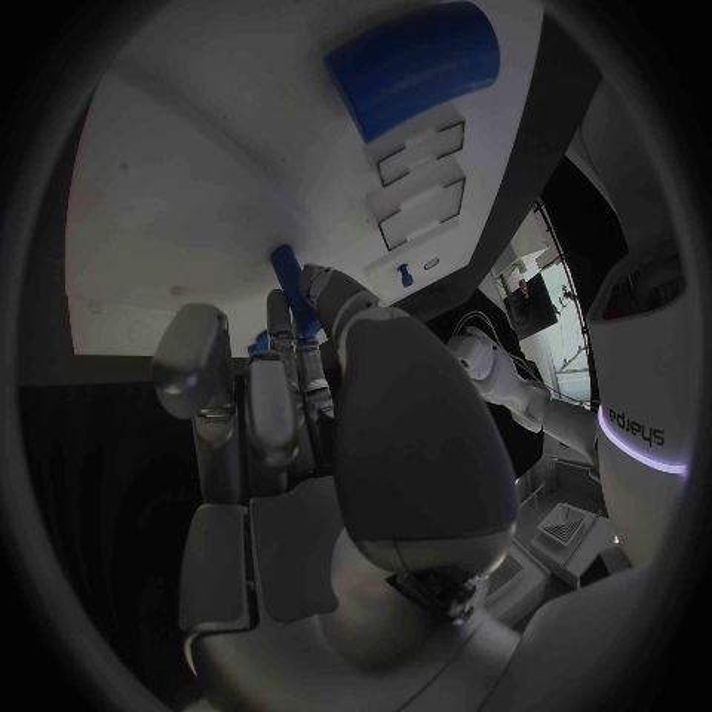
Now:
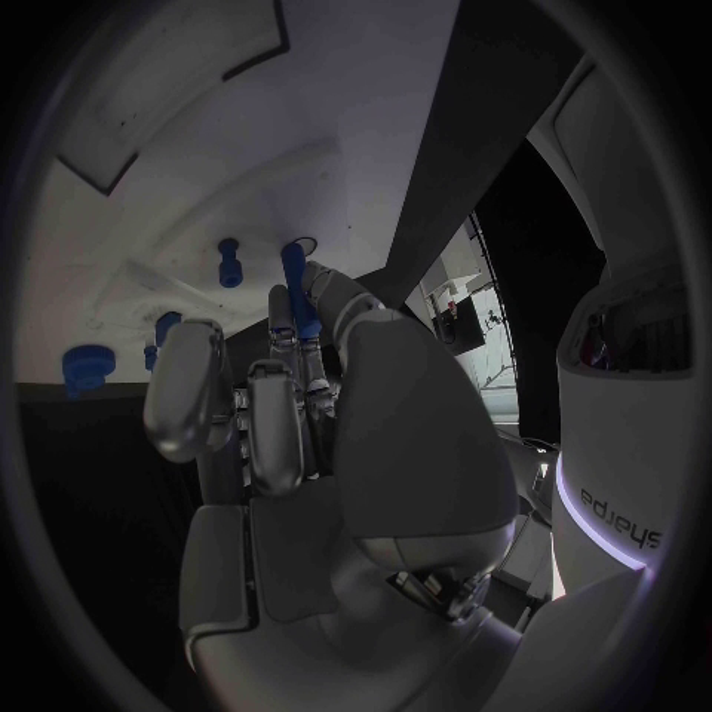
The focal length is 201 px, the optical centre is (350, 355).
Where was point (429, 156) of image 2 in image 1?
[494, 208]
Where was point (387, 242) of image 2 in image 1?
[471, 250]
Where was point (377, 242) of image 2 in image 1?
[465, 252]
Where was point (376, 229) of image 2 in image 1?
[465, 246]
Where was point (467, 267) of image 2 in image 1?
[535, 244]
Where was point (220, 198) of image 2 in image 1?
[406, 245]
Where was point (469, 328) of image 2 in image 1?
[541, 306]
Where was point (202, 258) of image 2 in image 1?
[385, 271]
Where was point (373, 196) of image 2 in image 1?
[466, 233]
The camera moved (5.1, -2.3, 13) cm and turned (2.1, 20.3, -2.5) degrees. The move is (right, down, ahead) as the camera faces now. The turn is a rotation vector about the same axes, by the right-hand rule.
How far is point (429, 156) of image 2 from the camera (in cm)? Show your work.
Same point in image 1: (494, 208)
Lens distortion: too large to triangulate
Depth ≈ 9.7 cm
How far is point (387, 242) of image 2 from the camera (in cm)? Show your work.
Same point in image 1: (471, 250)
Lens distortion: too large to triangulate
Depth ≈ 18.6 cm
